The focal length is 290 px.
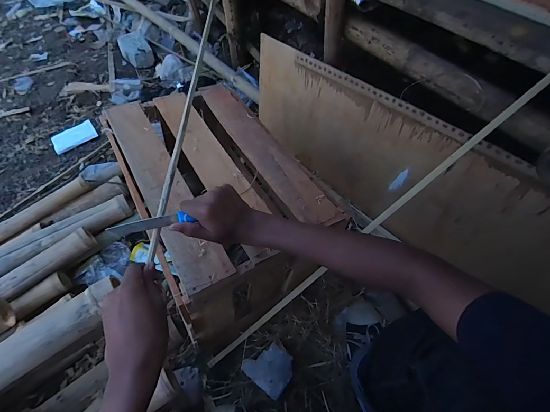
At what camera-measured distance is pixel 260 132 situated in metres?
0.745

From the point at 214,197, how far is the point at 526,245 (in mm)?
652

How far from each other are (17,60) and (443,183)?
2.264m

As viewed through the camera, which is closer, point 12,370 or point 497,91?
point 12,370

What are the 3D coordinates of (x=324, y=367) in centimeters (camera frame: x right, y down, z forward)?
(12.5, 40.8, 74.4)

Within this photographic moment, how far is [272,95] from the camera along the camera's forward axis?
1.027 meters

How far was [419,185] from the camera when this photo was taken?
22.72 inches

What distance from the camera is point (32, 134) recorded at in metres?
1.318

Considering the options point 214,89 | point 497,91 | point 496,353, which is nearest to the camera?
point 496,353

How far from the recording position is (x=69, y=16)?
6.236 feet

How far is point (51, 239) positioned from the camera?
0.864 meters

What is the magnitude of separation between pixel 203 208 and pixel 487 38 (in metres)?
0.592

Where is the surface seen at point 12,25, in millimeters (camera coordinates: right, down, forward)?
(-1704, -1176, 1910)

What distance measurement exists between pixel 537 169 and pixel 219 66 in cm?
112.7

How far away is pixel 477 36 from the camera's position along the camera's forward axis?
1.786ft

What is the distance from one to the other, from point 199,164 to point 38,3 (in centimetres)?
237.7

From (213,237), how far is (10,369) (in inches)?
18.63

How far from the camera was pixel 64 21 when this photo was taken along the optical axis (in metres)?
1.879

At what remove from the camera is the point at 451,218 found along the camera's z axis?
720 millimetres

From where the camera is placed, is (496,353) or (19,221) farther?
(19,221)

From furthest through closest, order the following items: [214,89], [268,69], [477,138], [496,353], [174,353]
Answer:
[268,69], [214,89], [174,353], [477,138], [496,353]

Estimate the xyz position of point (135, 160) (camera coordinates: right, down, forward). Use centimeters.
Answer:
(-30.1, -9.8, 63.6)

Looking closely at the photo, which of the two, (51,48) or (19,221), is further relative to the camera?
(51,48)
